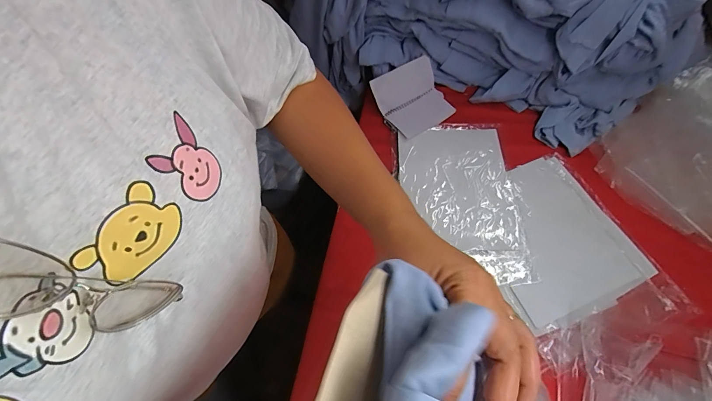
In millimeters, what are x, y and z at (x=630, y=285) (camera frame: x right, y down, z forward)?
(453, 140, 541)

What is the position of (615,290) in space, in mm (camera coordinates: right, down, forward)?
(424, 147, 535)

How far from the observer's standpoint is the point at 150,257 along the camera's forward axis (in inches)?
8.48

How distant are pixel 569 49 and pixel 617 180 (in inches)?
10.33

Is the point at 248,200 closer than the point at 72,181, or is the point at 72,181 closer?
the point at 72,181

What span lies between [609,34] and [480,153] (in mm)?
275

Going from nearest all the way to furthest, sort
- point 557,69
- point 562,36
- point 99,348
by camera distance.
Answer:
point 99,348
point 562,36
point 557,69

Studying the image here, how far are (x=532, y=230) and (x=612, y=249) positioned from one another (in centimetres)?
13.1

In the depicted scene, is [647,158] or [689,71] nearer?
[647,158]

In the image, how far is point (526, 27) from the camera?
587 mm

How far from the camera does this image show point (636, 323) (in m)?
0.52

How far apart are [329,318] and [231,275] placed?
27.4cm

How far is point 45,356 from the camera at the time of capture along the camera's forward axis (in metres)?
0.17

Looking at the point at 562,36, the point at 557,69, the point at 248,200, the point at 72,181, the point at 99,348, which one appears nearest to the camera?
the point at 72,181

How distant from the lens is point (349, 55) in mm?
703

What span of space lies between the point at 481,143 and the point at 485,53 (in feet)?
0.57

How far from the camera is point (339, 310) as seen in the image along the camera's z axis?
0.53m

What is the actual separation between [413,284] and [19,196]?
20.6 cm

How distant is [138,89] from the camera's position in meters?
0.19

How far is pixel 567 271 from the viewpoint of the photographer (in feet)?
1.82

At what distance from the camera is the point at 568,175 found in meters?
0.63

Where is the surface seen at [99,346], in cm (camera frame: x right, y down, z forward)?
(-15.4, 8.8, 19.7)

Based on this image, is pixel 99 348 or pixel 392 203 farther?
pixel 392 203
